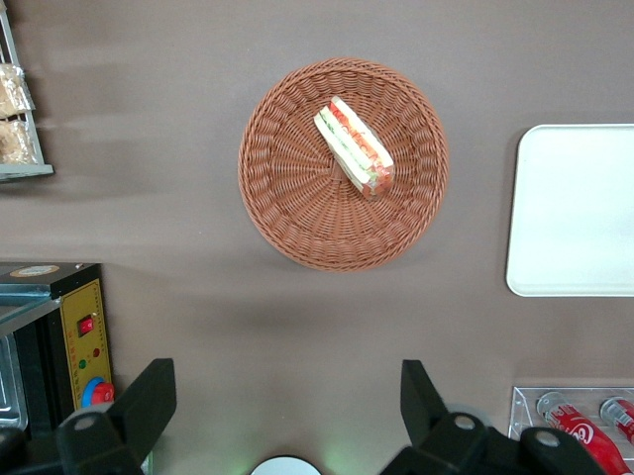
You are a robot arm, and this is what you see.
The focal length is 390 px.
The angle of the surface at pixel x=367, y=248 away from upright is 43 deg.
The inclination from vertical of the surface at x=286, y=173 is 89 deg.
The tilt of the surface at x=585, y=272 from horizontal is 0 deg.
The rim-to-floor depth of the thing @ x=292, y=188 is 4 cm.
